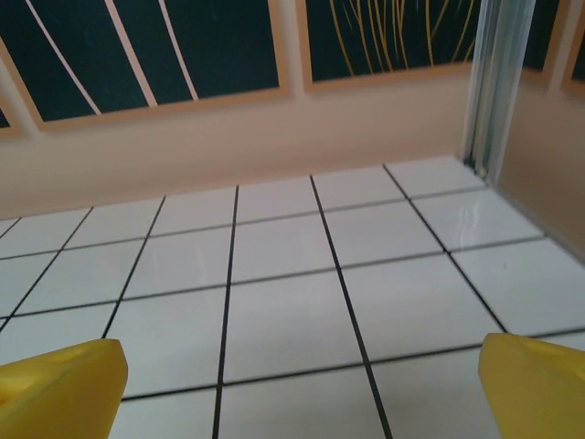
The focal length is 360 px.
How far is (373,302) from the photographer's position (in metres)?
0.288

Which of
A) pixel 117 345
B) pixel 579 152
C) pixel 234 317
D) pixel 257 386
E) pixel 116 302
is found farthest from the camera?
pixel 579 152

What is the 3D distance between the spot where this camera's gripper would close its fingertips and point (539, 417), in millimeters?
52

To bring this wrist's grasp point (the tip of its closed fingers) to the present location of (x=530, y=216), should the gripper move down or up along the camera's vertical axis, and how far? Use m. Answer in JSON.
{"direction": "up", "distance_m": 0.042}

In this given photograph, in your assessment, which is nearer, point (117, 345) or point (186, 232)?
point (117, 345)

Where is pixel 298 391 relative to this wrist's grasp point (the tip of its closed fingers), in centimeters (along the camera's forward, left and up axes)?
(13.8, -0.2, -7.4)

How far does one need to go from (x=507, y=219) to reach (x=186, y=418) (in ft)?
1.102

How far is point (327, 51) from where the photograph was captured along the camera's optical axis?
44.4 centimetres

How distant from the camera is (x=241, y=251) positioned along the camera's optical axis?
1.200ft

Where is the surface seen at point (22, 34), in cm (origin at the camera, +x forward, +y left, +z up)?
(41.0, 30.9, 21.6)

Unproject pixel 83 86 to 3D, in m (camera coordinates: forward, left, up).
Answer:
(0.444, 0.259, 0.170)

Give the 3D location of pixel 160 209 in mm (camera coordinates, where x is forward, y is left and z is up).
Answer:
(462, 169, 17)

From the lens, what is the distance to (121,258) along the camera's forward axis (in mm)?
380

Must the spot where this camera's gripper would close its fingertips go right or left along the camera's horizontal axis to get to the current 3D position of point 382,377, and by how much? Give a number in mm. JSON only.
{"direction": "right", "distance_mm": 56}

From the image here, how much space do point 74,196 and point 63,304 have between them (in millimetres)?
239

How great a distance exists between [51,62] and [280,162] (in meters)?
0.302

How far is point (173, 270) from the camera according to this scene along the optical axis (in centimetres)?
35.3

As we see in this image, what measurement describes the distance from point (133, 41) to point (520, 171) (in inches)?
19.47

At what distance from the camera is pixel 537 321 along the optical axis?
254 millimetres

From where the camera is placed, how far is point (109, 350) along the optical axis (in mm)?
88

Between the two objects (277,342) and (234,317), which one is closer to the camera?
(277,342)

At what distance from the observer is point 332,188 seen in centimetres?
45.3

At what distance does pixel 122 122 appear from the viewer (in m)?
0.468

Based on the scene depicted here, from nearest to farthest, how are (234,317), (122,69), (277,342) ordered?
(277,342) → (234,317) → (122,69)

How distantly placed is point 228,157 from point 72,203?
239mm

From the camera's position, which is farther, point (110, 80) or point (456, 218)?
point (110, 80)

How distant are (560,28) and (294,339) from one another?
0.410 m
